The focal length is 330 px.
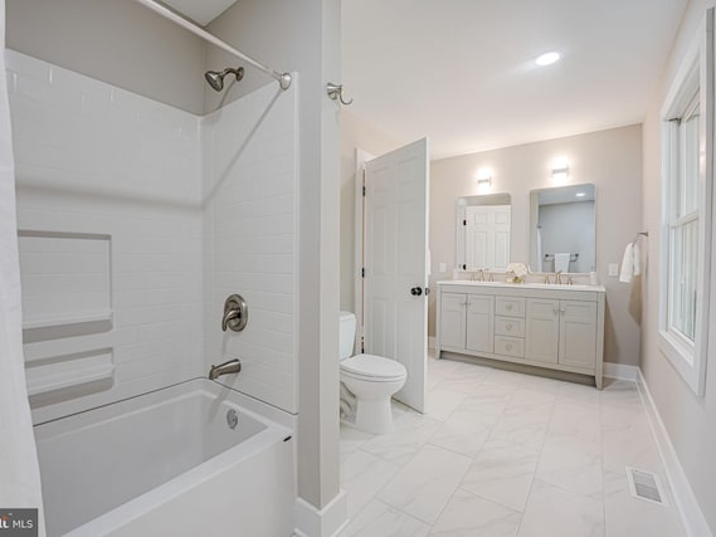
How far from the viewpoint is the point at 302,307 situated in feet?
4.52

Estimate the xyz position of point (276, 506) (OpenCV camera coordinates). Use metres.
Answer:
(-0.33, 0.94, 1.29)

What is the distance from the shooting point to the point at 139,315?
1576mm

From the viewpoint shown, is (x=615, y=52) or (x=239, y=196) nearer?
(x=239, y=196)

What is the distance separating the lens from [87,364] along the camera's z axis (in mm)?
1410

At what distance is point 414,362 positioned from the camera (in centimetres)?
248

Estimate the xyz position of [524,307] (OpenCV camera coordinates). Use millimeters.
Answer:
(1619, 380, 3205)

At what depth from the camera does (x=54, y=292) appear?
1324mm

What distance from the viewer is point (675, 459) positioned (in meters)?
1.64

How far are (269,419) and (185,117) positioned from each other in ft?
5.26

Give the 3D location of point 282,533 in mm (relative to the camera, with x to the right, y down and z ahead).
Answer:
(-305, 1072, 1312)

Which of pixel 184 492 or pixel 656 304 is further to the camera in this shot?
pixel 656 304

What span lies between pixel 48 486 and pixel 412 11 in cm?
266

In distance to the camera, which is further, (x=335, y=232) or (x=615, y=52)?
(x=615, y=52)

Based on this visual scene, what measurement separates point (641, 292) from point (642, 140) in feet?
4.56

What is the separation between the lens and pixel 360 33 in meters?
1.88

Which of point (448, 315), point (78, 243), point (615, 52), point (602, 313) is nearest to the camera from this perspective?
point (78, 243)

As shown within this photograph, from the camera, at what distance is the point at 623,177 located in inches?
124

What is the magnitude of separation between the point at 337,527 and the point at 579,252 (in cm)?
335

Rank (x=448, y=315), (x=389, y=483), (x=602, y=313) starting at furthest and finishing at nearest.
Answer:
(x=448, y=315)
(x=602, y=313)
(x=389, y=483)

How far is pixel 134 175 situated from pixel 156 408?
1.13 meters

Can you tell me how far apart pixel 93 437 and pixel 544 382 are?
10.9ft

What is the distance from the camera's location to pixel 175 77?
67.6 inches
